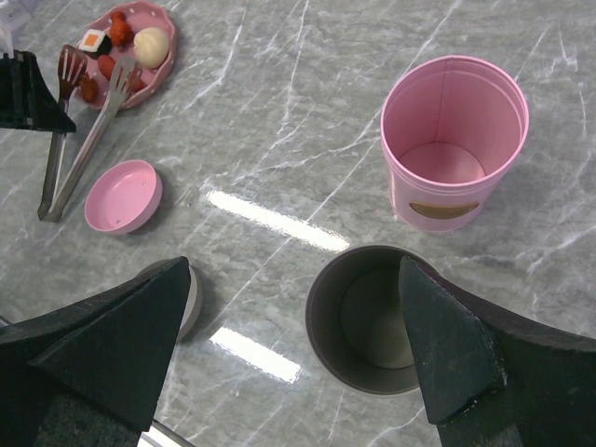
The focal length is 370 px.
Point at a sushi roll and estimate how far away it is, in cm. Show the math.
Location: (96, 44)
Opposite edges: (85, 35), (108, 53)
Apparent size = √((108 - 85)² + (53 - 35)²) = 29 px
True size ≈ 4.7 cm
Depth = focal length · true size / apparent size = 370 · 4.7 / 29 = 60.0 cm
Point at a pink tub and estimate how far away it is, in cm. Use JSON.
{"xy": [456, 116], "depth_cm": 35.5}
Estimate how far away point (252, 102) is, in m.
0.509
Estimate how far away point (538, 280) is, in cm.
36.4
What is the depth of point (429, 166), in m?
0.416
